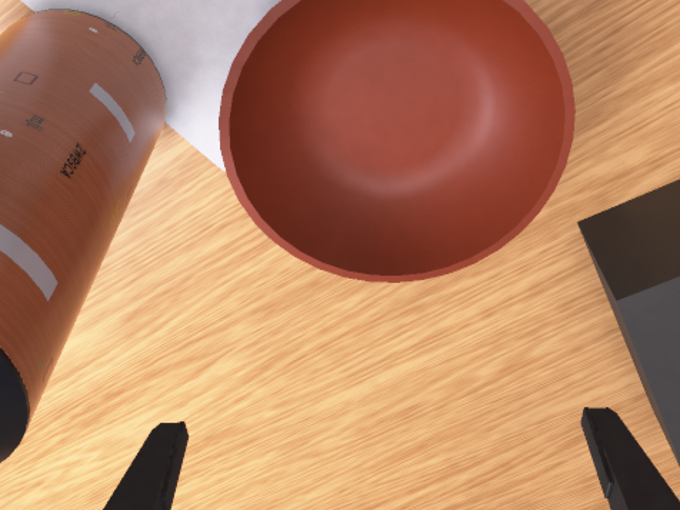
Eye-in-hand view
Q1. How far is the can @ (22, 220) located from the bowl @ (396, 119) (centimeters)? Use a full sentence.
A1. The real-world distance between the can @ (22, 220) and the bowl @ (396, 119) is approximately 12.9 cm.

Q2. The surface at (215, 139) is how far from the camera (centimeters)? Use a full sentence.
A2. The depth of the surface at (215, 139) is 24.0 cm.

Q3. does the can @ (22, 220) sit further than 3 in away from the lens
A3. Yes.

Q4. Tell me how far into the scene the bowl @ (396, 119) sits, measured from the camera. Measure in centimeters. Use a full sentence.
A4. The camera sees the bowl @ (396, 119) at a depth of 23.1 cm.

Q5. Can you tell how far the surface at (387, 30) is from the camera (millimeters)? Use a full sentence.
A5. The camera is separated from the surface at (387, 30) by 214 mm.

